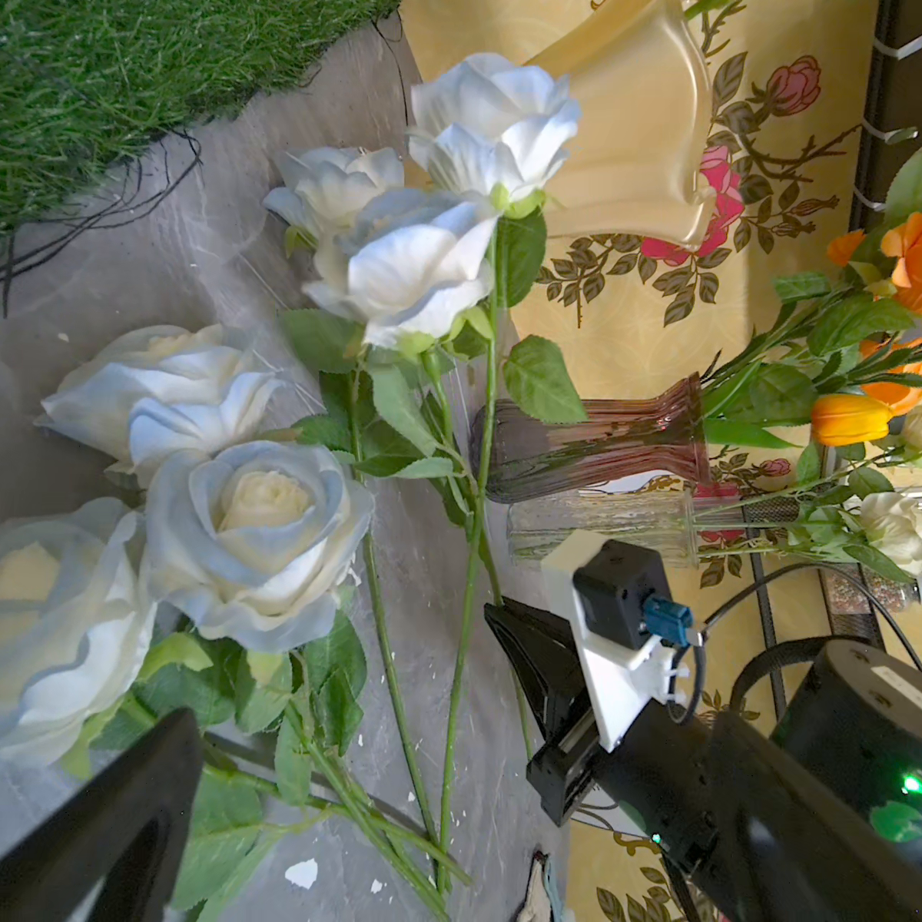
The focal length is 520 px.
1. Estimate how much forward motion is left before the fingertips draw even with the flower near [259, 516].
79 mm
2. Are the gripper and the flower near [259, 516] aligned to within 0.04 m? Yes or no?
no
